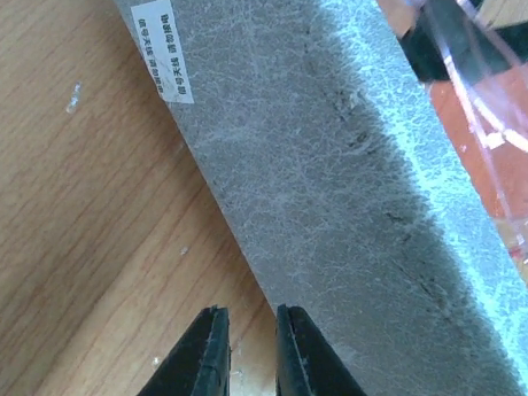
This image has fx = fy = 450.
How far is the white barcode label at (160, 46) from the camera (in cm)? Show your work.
Real span ≈ 2.5 cm
Edge pixels: (149, 2), (174, 101)
Apparent span = √((174 - 149)² + (101 - 2)²) = 102 px
Distance from the camera = focal length · real span / apparent span = 450 · 2.5 / 102 = 11.0 cm
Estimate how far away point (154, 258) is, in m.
0.137
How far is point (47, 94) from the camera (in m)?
0.134
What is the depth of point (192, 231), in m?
0.143
